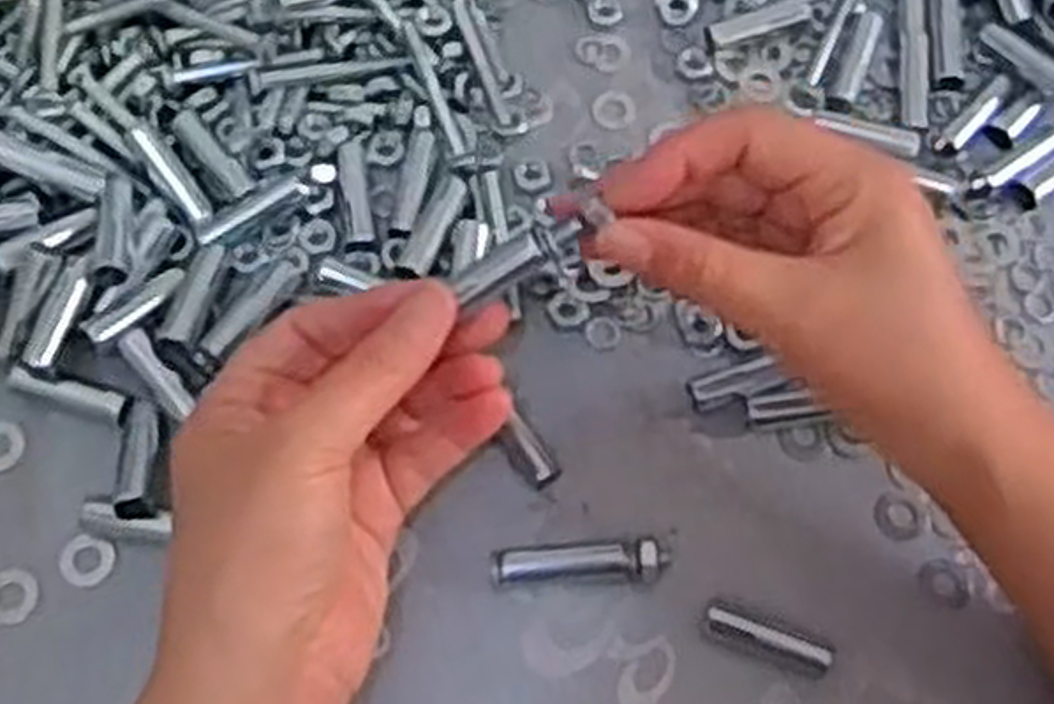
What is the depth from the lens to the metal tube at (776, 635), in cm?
41.9
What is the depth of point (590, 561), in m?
0.42
